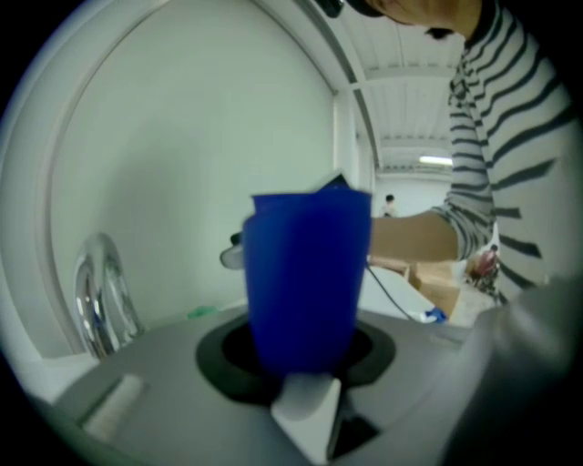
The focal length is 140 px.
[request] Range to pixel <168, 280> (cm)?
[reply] Depth: 29.8 centimeters.
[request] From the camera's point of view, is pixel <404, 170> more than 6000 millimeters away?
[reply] no
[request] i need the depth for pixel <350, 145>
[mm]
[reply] Roughly 1101 millimeters from the viewpoint.
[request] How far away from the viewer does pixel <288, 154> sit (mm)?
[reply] Roughly 674 millimeters.
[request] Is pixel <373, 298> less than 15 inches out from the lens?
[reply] no
